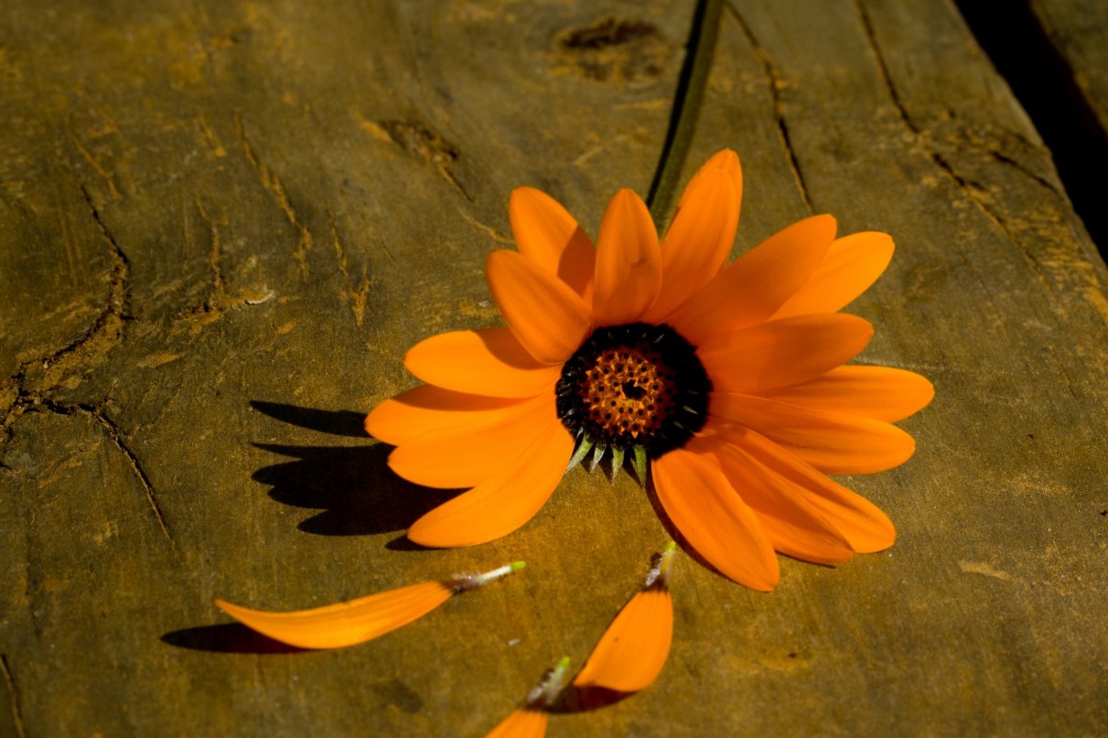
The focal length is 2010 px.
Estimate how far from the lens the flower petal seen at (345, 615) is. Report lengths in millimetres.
241 millimetres.
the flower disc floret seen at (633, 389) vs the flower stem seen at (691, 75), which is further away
The flower stem.
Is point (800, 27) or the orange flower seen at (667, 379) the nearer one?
The orange flower seen at (667, 379).
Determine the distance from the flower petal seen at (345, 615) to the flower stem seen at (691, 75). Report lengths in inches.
4.8 inches.
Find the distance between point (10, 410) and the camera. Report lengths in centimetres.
26.5 centimetres.
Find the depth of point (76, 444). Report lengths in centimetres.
26.1 centimetres.
